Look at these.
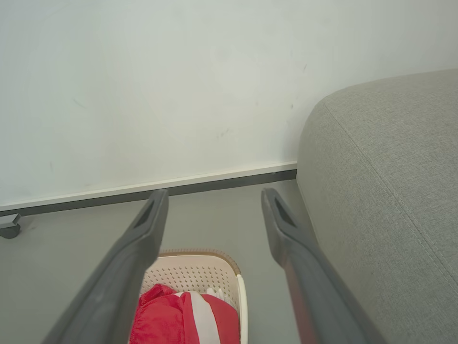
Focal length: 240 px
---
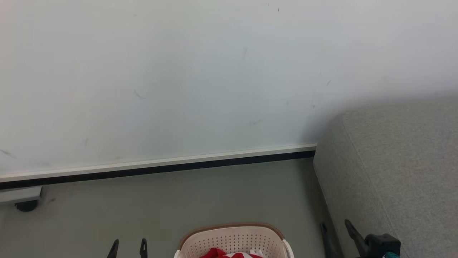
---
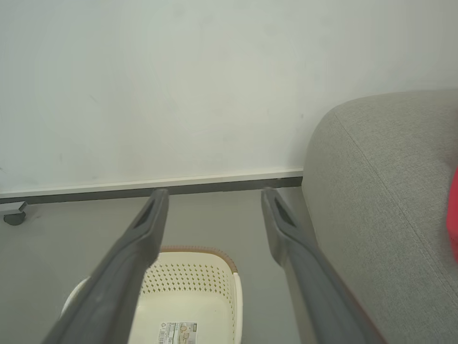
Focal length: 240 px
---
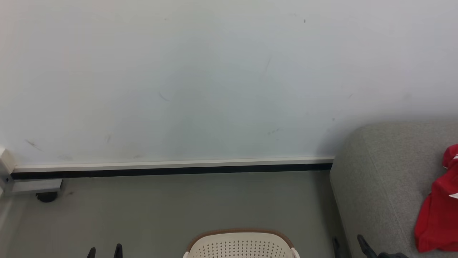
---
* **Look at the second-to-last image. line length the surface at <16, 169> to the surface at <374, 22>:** 1124 mm.
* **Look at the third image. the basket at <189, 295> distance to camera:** 520 mm.
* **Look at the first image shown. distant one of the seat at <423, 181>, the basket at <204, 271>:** The basket.
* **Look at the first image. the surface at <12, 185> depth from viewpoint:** 761 mm.
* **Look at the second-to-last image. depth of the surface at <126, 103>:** 638 mm.
